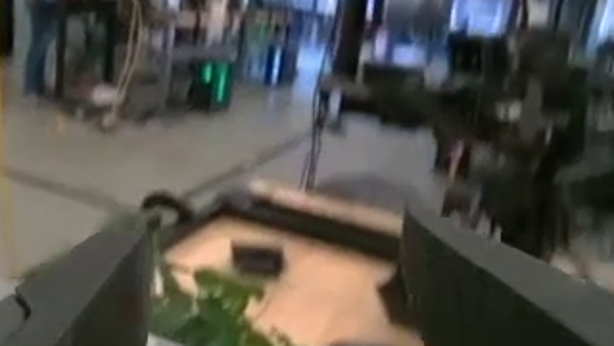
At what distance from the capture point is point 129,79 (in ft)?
14.76

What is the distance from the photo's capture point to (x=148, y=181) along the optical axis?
3.36 meters

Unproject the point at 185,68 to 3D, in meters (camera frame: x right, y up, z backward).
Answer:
(-0.976, 0.833, -4.834)

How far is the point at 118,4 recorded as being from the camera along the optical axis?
13.933 feet

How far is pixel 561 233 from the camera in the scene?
0.75 meters

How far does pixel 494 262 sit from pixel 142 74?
4805 mm

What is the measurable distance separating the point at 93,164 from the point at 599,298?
364.2 cm

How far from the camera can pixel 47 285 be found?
0.244ft

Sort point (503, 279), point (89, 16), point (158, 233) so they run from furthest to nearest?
point (89, 16) > point (158, 233) > point (503, 279)

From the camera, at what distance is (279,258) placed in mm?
708

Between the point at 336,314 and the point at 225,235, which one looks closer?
the point at 336,314

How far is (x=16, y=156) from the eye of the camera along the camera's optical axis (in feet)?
11.25

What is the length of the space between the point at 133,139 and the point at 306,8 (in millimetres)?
1835

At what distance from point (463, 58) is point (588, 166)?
0.24m

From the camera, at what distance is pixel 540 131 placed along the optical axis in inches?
27.01

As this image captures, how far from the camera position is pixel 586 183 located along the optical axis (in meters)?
0.78

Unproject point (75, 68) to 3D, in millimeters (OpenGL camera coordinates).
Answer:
(-1727, 777, -4409)

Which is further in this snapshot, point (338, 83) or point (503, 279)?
point (338, 83)

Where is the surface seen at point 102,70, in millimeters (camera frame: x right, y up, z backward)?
(-1541, 770, -4480)

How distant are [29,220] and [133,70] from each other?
6.834ft

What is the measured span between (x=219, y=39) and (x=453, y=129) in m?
4.50

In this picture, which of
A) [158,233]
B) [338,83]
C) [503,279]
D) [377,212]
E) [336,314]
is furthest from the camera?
[338,83]

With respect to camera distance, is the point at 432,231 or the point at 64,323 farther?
the point at 432,231
